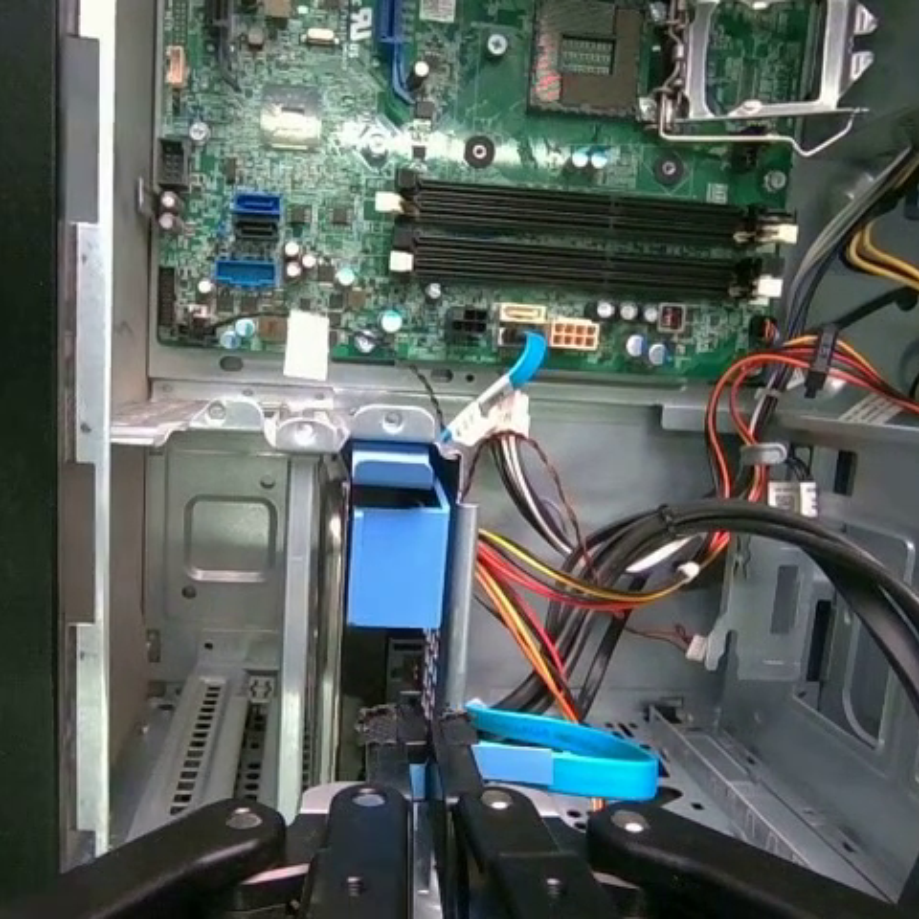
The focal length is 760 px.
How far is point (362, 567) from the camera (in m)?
0.162
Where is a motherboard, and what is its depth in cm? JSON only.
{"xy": [443, 177], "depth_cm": 28.6}
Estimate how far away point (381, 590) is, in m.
0.163
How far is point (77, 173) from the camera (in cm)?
13.5
